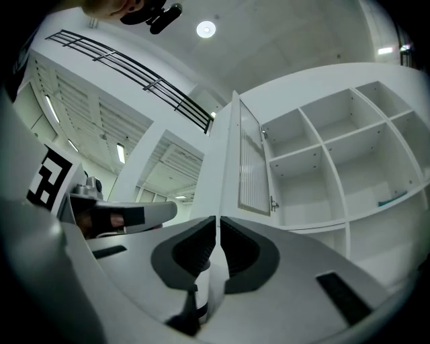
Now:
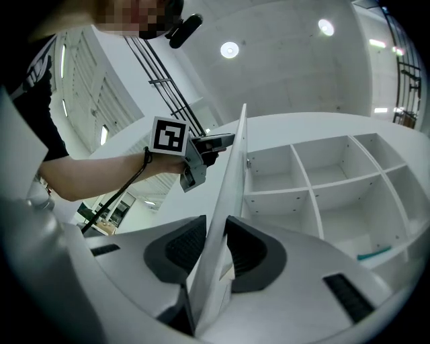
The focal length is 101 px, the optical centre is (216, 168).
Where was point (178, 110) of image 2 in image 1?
[179, 104]
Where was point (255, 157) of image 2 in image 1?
[269, 127]
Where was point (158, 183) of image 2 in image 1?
[183, 177]
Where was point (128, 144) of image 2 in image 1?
[149, 151]
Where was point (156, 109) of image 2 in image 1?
[160, 111]
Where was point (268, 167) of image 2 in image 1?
[283, 134]
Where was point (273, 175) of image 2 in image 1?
[290, 140]
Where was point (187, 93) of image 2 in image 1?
[181, 84]
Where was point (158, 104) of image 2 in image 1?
[160, 105]
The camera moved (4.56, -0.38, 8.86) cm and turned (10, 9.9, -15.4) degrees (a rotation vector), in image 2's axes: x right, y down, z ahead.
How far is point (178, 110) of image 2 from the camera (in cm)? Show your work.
Match in image 1: (179, 104)
Lens distortion: too large to triangulate
Estimated depth ≈ 204.6 cm
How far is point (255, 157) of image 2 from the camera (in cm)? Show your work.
Match in image 1: (269, 127)
Lens distortion: too large to triangulate
Estimated depth ≈ 64.6 cm
